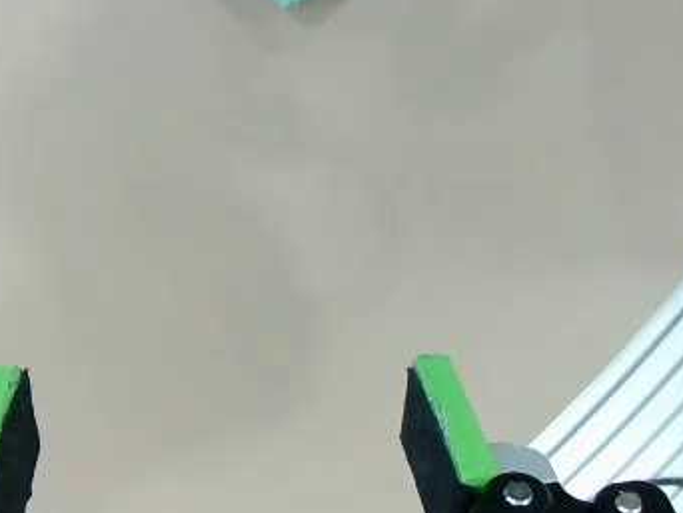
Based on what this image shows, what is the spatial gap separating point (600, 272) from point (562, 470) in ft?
0.720

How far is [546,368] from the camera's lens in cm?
38.6

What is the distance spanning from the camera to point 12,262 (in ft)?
1.222

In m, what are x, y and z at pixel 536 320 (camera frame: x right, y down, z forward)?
(0.106, 0.035, 0.384)

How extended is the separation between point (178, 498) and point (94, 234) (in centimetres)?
15.6

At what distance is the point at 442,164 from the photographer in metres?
0.375

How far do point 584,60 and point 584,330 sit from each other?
0.476 ft

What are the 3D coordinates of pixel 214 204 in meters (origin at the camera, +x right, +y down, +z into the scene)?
(-0.066, -0.027, 0.373)

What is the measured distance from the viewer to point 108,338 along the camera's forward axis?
37.8 centimetres

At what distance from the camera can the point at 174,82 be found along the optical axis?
366mm

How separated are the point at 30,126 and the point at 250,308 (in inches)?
6.15

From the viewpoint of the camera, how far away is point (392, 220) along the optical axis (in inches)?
14.82

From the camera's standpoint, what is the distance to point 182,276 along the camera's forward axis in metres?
0.376

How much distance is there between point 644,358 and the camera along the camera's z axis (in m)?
0.527

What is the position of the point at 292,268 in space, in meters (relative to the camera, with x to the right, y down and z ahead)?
(-0.025, 0.006, 0.377)

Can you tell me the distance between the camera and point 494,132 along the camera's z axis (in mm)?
374

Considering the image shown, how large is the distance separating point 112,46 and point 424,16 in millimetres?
168

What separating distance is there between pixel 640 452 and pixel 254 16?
0.436 metres
